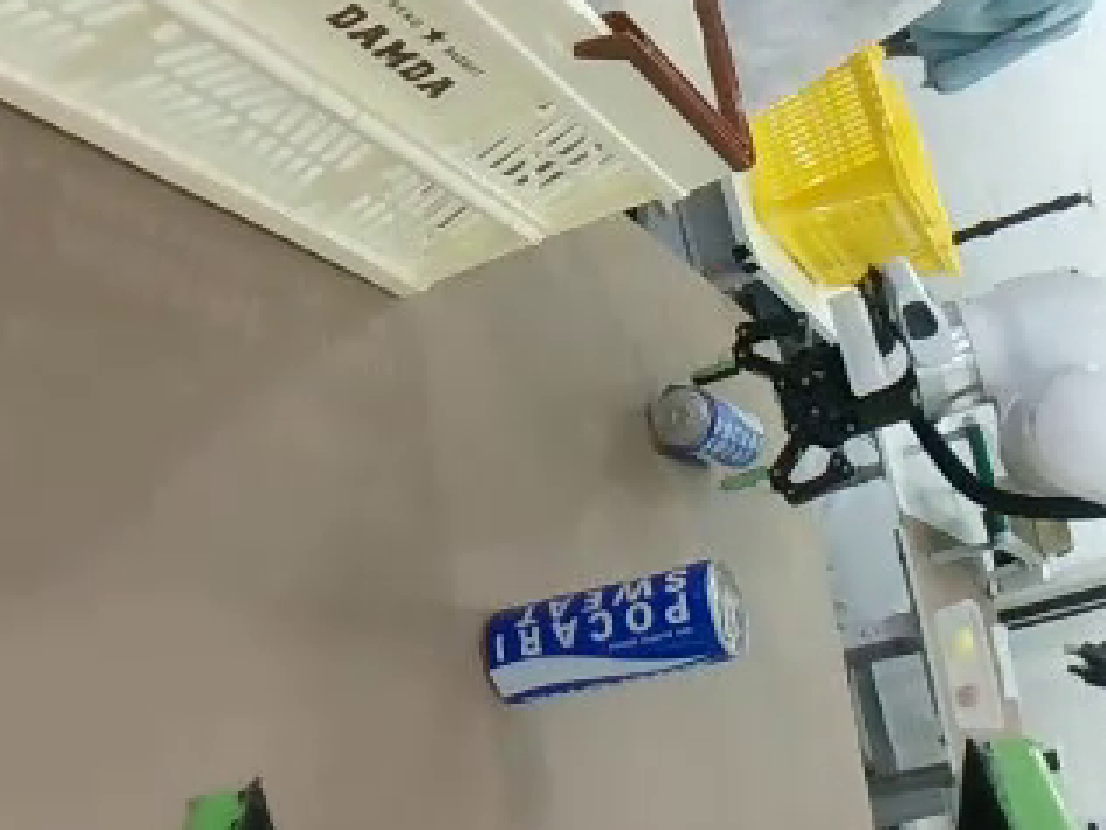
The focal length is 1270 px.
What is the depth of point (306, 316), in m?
0.599
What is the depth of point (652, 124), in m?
0.546
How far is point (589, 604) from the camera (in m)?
0.645
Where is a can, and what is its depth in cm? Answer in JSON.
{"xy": [673, 621], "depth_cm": 61.4}
